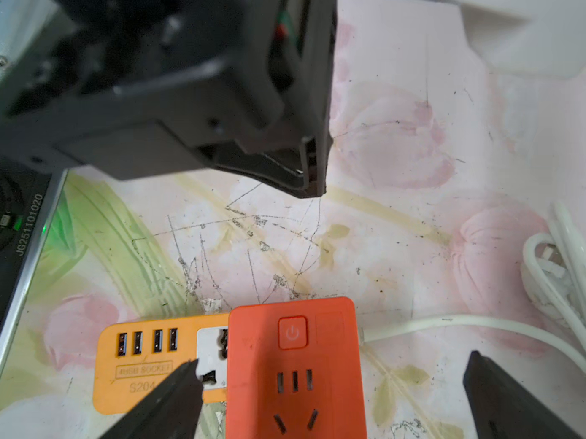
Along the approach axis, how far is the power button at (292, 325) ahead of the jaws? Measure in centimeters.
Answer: Approx. 3.2 centimeters.
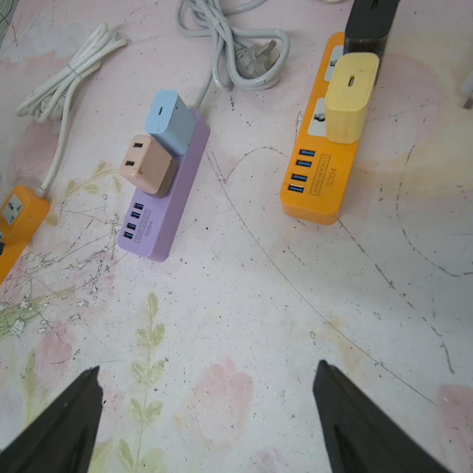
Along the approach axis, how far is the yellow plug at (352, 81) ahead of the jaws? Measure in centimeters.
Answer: Approx. 14.9 centimeters.
